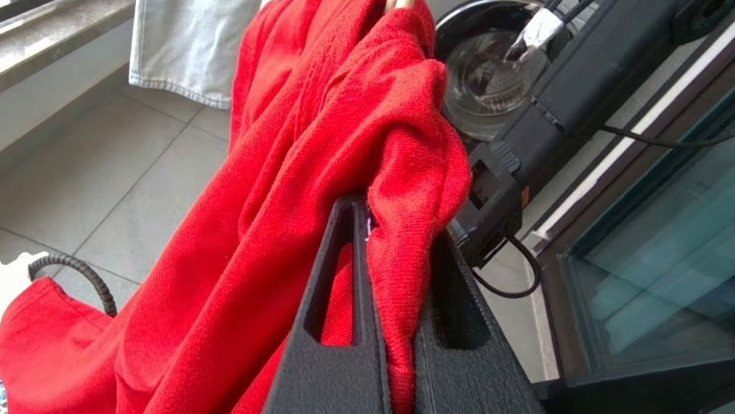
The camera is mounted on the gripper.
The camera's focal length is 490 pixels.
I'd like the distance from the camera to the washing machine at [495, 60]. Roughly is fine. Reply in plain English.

The washing machine at [495, 60] has a depth from the camera of 1.5 m.

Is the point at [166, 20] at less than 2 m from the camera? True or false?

true

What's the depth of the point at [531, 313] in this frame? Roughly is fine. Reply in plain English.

The point at [531, 313] lies at roughly 1.6 m from the camera.

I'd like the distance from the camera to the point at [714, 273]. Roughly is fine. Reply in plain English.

The estimated depth of the point at [714, 273] from the camera is 1.4 m.

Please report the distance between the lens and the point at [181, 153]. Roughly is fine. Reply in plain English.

From where the picture was taken, the point at [181, 153] is about 1.4 m away.

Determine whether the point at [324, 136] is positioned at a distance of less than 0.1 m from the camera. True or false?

false

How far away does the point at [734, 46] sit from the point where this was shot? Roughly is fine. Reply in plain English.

The depth at the point at [734, 46] is 1.3 m.

